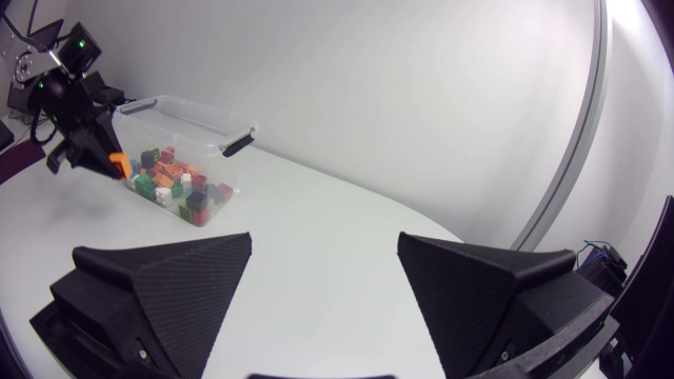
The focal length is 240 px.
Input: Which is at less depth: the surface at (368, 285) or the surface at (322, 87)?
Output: the surface at (368, 285)
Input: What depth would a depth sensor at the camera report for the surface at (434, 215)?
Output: 76.0 cm
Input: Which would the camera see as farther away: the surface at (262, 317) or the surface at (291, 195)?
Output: the surface at (291, 195)
